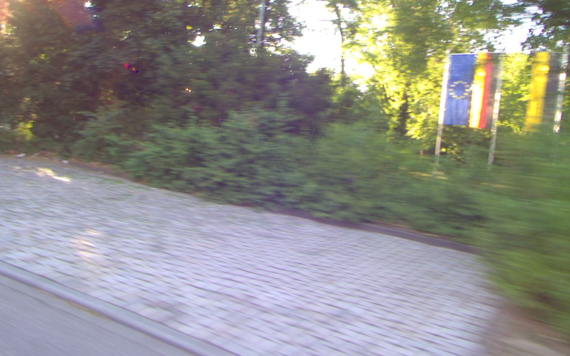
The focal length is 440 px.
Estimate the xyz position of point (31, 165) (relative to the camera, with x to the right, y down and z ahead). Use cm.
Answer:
(-744, -36, 1295)

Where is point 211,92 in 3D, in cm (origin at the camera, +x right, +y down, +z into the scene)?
(-184, -207, 1103)

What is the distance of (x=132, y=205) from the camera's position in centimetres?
855

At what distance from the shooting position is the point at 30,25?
47.6 feet

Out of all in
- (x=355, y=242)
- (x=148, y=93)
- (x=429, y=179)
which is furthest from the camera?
(x=148, y=93)

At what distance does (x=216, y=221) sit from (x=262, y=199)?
1604 mm

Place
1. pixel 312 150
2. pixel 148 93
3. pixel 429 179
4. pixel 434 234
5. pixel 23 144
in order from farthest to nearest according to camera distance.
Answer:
pixel 148 93, pixel 23 144, pixel 312 150, pixel 429 179, pixel 434 234

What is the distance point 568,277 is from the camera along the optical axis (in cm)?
404

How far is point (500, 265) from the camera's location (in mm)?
5222

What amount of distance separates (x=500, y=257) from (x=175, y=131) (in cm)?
789

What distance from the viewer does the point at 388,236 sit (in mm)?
7689

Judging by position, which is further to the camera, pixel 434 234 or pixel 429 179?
pixel 429 179

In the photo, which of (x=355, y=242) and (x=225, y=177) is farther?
(x=225, y=177)

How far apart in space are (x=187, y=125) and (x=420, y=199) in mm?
5981

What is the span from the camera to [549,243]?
426 cm

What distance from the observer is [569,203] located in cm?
399

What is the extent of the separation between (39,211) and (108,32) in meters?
7.81

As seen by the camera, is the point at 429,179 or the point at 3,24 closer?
the point at 429,179

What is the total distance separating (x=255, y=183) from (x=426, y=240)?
387cm

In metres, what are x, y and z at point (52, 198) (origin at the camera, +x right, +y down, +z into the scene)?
(-4.26, 0.36, 8.12)

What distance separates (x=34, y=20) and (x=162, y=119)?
5.60 m

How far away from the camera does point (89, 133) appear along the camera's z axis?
13.0 metres

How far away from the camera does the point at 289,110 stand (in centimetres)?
1012
